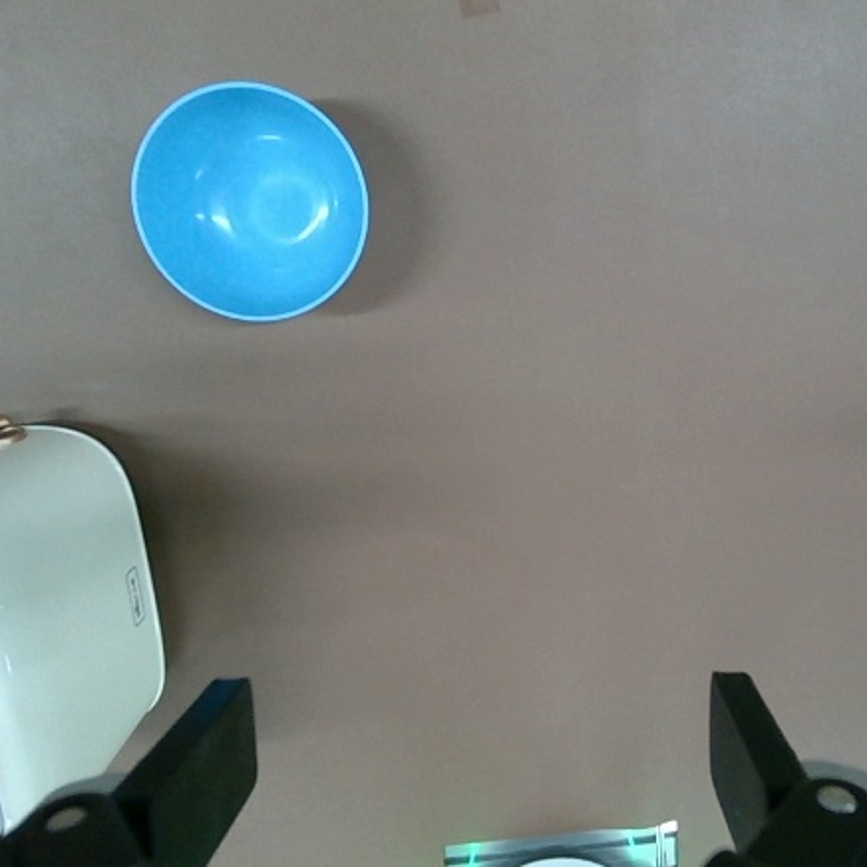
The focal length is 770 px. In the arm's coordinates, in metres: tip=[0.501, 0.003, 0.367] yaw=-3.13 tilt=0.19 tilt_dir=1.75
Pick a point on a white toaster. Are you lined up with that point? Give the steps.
White toaster: pixel (12, 609)
Spot straight below the gripper: (500, 337)
Gap right in the image ~ -0.262 m
Gap up in the image ~ -0.110 m
Image right, in the arm's axes = (cos(yaw), sin(yaw)) = (cos(-3.13), sin(-3.13)) = (-1.000, -0.012)
Image up, in the arm's axes = (-sin(yaw), cos(yaw)) = (0.012, -1.000)
Move = gap right * image right + gap up * image up = -0.262 * (-1.000, -0.012) + (-0.110) * (0.012, -1.000) = (0.261, 0.113) m
New position = tip + move = (0.501, 0.003) + (0.261, 0.113) = (0.762, 0.116) m
Length of the move = sqrt(0.261**2 + 0.113**2) = 0.284 m
Lined up (within 0.02 m)? 0.284 >= 0.02, so no
